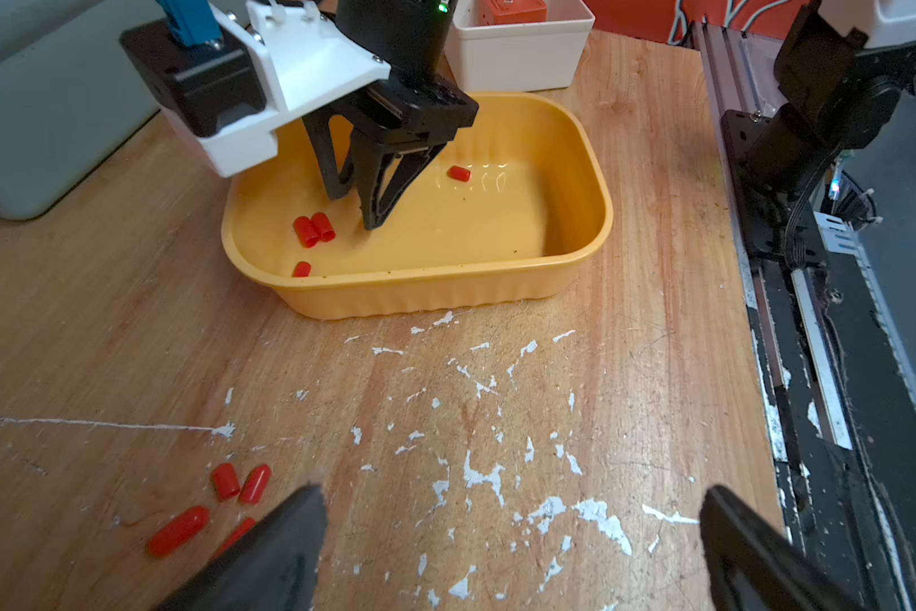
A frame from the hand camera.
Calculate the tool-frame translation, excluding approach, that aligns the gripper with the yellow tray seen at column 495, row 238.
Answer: left: 9 mm / down: 21 mm
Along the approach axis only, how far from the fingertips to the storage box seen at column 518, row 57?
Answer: 390 mm
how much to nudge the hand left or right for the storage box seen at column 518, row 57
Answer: right: 12 mm
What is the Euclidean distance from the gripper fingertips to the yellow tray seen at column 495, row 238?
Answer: 241 mm
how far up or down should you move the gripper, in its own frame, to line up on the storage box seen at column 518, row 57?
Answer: up: 110 mm
